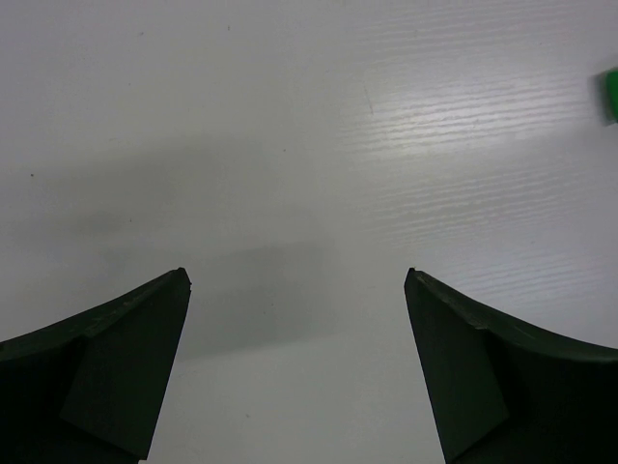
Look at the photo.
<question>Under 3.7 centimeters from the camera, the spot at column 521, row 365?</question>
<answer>No.</answer>
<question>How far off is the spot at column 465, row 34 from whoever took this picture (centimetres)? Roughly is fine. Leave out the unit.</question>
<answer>22</answer>
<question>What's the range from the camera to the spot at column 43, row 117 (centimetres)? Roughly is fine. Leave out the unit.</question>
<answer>22</answer>
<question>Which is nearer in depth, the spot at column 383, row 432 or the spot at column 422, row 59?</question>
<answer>spot at column 422, row 59</answer>
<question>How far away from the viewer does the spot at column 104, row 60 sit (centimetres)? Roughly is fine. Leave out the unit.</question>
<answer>22</answer>
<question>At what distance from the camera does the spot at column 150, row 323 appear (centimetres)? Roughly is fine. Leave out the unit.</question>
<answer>12</answer>
